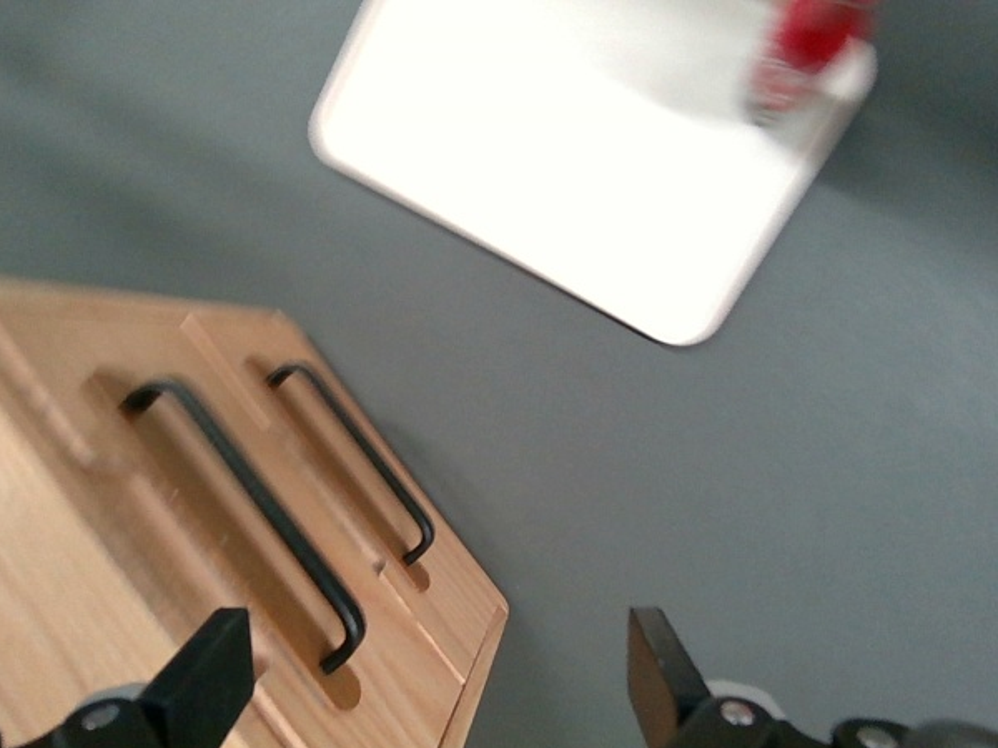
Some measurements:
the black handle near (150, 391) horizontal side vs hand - left
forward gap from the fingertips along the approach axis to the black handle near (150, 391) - 16.7 centimeters
